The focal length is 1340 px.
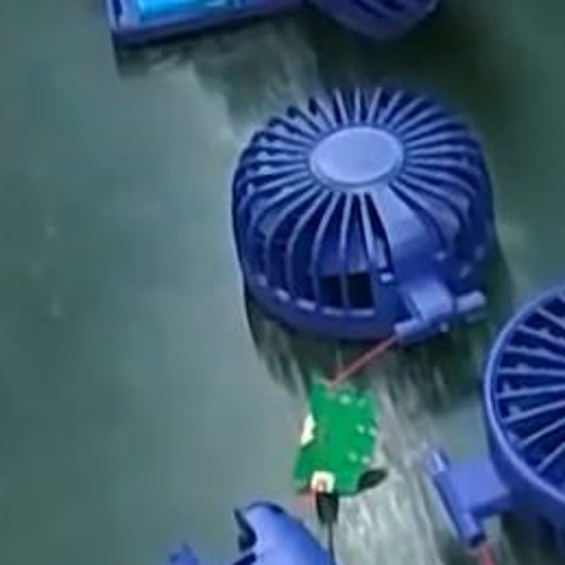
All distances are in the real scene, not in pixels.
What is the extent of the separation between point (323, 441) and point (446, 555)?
0.049m

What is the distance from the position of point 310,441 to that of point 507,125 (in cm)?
18.1

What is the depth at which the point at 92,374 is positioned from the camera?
0.453 metres

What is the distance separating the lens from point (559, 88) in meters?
0.534

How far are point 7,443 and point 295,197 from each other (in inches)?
4.71

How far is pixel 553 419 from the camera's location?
0.366 m

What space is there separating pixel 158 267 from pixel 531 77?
0.174 meters

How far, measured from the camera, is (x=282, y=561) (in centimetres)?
37.5

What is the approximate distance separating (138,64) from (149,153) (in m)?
0.057

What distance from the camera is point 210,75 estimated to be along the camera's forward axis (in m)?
0.562

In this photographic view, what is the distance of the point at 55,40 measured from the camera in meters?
0.584

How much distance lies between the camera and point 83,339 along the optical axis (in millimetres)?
465

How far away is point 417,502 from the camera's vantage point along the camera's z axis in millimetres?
397

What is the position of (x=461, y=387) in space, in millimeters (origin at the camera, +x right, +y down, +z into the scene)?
(58, 34, 430)

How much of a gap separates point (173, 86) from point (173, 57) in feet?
0.048

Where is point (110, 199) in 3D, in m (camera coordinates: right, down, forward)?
(-0.065, -0.032, 0.514)

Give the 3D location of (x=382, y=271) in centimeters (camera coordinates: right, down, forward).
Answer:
(3.2, -0.3, 42.2)

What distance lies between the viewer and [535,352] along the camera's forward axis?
381 mm
